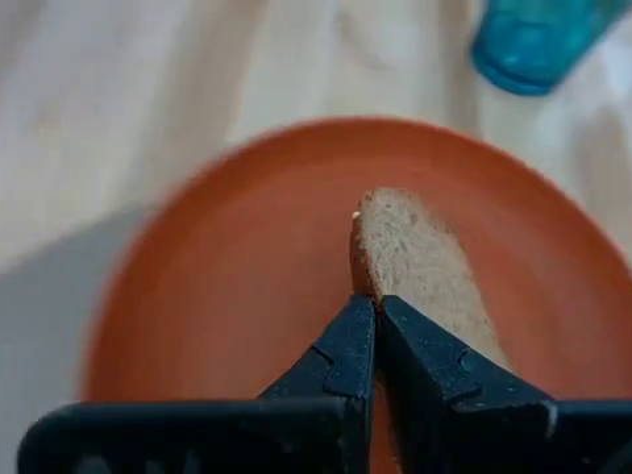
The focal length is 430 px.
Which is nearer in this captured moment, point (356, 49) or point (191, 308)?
point (191, 308)

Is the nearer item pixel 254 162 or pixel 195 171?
pixel 254 162

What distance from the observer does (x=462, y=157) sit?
17.7 centimetres

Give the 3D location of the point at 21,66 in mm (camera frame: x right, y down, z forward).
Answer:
(-137, -80, 205)

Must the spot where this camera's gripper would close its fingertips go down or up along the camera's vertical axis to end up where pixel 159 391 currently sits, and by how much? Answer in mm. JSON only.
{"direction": "down", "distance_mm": 27}

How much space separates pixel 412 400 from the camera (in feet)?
0.242

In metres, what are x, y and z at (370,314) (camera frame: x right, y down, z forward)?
(0.012, 0.017, 0.091)

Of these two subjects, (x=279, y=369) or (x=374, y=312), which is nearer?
(x=374, y=312)

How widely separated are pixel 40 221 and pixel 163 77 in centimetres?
8.9

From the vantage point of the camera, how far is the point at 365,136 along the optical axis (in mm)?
175

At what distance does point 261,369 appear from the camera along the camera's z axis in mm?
137

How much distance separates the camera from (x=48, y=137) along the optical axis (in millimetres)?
190

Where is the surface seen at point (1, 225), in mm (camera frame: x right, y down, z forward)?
(-121, -4, 170)

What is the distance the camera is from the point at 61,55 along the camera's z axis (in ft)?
0.691

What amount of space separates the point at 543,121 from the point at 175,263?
20.4 cm

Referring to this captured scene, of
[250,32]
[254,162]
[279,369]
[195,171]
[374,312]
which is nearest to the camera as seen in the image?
[374,312]

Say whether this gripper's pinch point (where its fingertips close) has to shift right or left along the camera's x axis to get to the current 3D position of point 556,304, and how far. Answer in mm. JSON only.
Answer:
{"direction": "right", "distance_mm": 80}

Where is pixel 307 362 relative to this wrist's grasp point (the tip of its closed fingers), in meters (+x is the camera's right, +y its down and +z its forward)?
(-0.017, 0.000, -0.040)

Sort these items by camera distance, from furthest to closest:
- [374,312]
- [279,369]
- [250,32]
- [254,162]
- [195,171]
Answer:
[250,32] > [195,171] > [254,162] > [279,369] > [374,312]

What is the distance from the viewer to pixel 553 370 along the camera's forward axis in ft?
0.511

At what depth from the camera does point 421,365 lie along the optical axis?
0.068 m

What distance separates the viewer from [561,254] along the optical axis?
0.167 metres

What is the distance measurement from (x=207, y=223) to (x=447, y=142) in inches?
4.02

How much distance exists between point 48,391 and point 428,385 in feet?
0.450

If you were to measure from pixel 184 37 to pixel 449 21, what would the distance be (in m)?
0.156

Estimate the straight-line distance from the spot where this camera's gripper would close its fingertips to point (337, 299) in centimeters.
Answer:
4.5
